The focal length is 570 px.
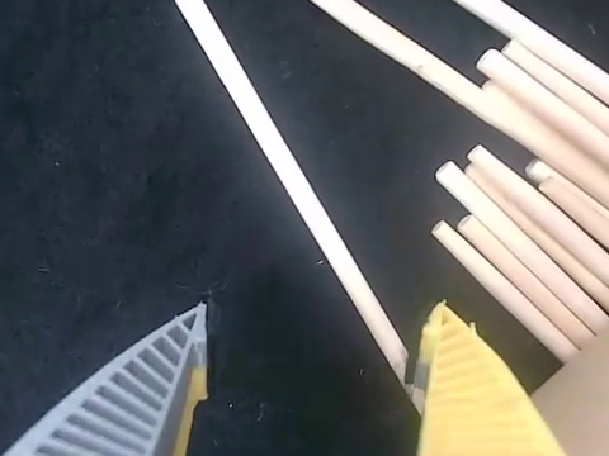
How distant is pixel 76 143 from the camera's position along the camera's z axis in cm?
14.1

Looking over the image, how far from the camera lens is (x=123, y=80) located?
0.141 metres

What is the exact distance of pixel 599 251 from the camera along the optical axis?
15.0 centimetres

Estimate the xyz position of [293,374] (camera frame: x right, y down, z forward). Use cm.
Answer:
(-0.3, 3.8, 14.7)

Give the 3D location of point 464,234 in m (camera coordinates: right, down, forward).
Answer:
(0.041, 0.002, 0.149)

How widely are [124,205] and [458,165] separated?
0.280ft

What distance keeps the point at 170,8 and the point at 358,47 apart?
0.047 m

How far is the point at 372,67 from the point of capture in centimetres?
14.6

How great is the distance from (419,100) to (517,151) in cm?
2.8

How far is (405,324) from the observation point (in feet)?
0.490

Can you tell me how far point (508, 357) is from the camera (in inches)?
5.97

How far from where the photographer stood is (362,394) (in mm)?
149

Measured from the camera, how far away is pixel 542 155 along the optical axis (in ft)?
0.489

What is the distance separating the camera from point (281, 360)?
0.147 m

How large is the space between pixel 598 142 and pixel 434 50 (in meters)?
0.047

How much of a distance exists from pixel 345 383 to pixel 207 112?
0.078m

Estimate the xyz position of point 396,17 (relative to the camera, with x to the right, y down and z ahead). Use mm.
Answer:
(23, -53, 146)
